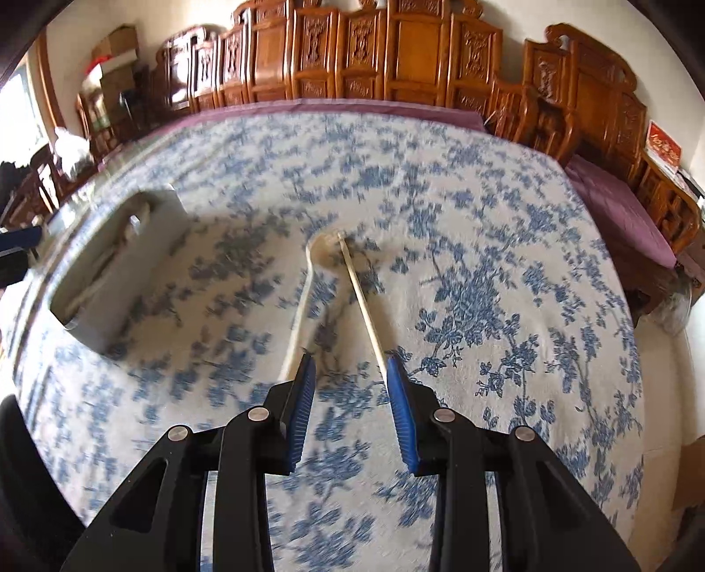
Tell me the distance from the viewpoint to the chopstick located at column 365, row 308.
Answer: approximately 21.3 cm
Is the surface at column 195, row 92 in front of the spoon handle located at column 300, row 308, as seen from the camera? (Y/N)
Answer: N
From this vantage point, how far off is the surface at column 436, row 304?
Answer: approximately 21.6 cm
Let me know the depth of the surface at column 255, row 106.
Answer: approximately 101.9 cm
